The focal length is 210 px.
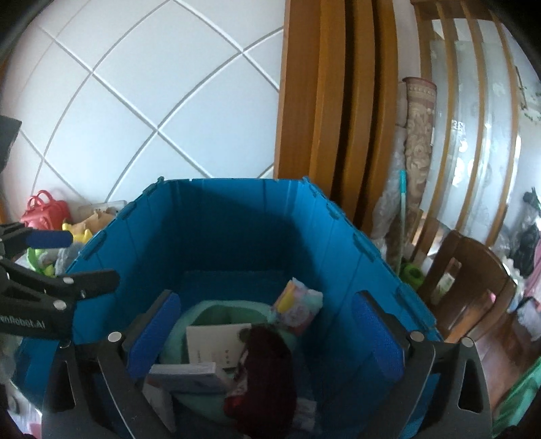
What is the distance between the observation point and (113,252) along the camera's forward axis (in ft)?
0.852

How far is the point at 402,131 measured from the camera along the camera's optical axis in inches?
28.62

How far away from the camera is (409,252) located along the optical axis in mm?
1087

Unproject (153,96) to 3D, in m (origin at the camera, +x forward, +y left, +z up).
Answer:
(0.542, 0.395, 0.473)

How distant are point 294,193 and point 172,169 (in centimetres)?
46.1

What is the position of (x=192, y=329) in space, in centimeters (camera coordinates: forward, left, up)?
(29.6, 11.8, -16.1)

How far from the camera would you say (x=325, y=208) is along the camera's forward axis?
387 millimetres

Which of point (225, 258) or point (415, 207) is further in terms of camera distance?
point (415, 207)

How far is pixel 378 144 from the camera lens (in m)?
0.691

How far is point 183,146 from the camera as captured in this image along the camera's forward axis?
665 millimetres

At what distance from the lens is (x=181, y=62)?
50.7 centimetres

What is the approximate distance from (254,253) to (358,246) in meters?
0.394

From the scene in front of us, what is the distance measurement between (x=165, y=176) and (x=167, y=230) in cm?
31.2

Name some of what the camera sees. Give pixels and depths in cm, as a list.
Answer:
- ribbed blue plastic crate (237,230): 58.9 cm

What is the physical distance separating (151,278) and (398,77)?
1251 millimetres

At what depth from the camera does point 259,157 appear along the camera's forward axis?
0.761 metres

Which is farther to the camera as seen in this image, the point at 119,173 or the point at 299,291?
the point at 119,173

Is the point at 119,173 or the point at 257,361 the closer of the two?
the point at 257,361
